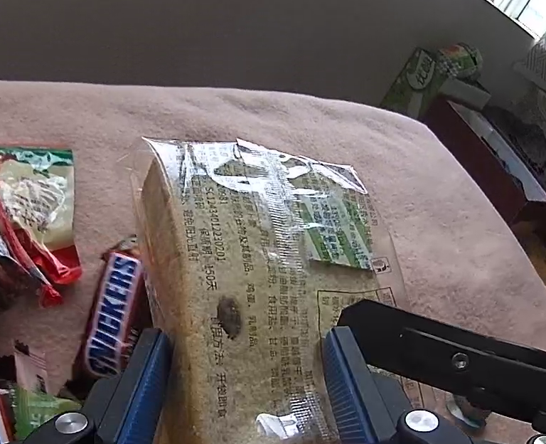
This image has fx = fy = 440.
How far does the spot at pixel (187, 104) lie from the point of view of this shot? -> Approximately 0.306 m.
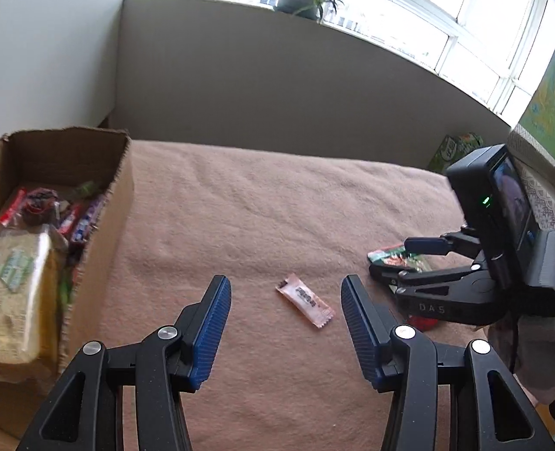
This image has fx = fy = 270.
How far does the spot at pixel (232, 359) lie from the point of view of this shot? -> Approximately 0.167 m.
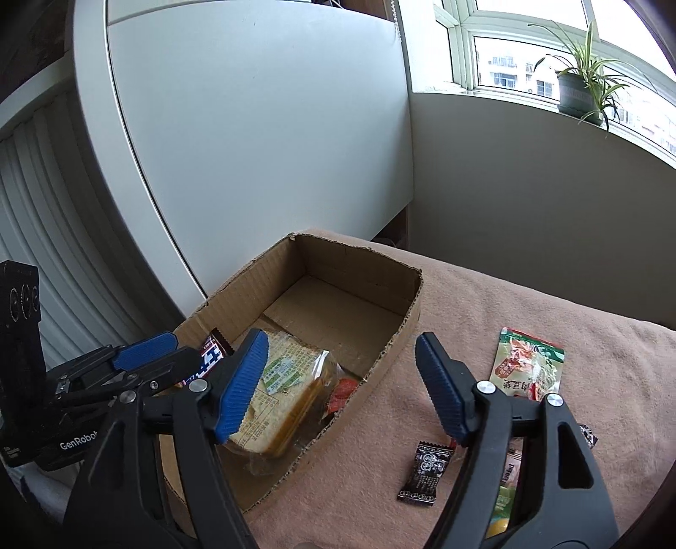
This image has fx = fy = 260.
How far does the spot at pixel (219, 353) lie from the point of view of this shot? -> Approximately 0.233 m.
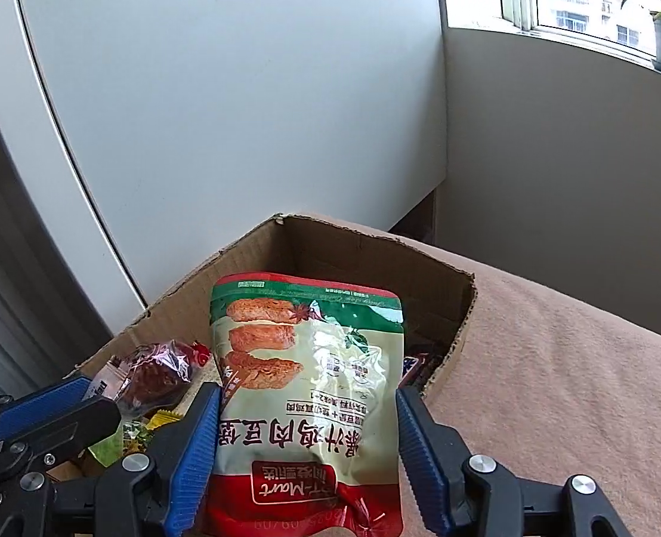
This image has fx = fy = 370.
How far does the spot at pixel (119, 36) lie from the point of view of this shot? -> Approximately 0.199 m.
